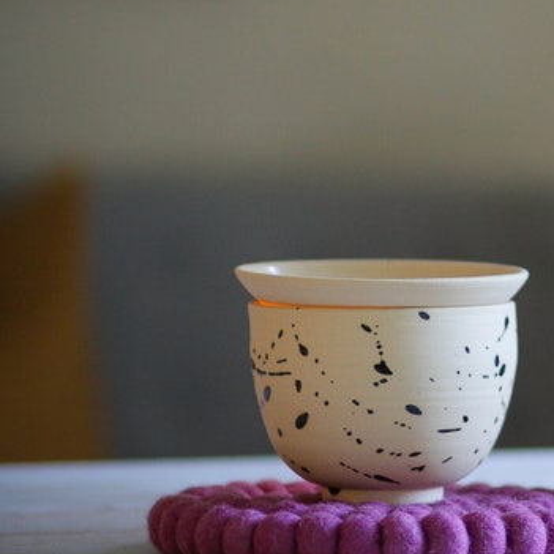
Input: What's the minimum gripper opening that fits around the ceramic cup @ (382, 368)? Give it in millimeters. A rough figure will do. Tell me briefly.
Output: Best guess: 85 millimeters.
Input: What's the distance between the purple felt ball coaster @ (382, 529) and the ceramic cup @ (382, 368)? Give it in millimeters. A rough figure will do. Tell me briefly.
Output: ~52 millimeters
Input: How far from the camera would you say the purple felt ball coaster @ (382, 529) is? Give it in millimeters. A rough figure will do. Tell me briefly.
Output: Estimated at 1007 millimeters.
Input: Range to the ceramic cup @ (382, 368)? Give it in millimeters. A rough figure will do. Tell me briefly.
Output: About 1019 millimeters from the camera.
